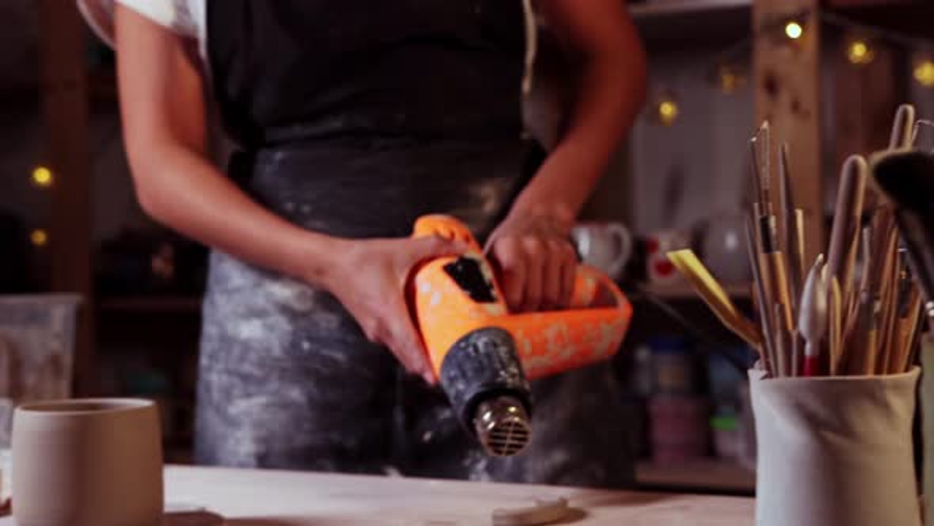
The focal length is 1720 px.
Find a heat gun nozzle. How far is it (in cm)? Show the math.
Location: (502, 426)
Edges: (491, 400), (515, 453)
Apparent size = √((515 - 491)² + (453 - 400)²) = 58 px
Physical size ≈ 4.8 cm
Depth = focal length · physical size / apparent size = 1720 · 4.8 / 58 = 142.3 cm
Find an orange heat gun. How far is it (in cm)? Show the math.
Location: (502, 339)
Edges: (407, 292), (607, 358)
Apparent size = √((607 - 407)² + (358 - 292)²) = 211 px
Physical size ≈ 19.1 cm
Depth = focal length · physical size / apparent size = 1720 · 19.1 / 211 = 155.7 cm
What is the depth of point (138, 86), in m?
1.905
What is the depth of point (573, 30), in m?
1.990
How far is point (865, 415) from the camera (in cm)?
119.3
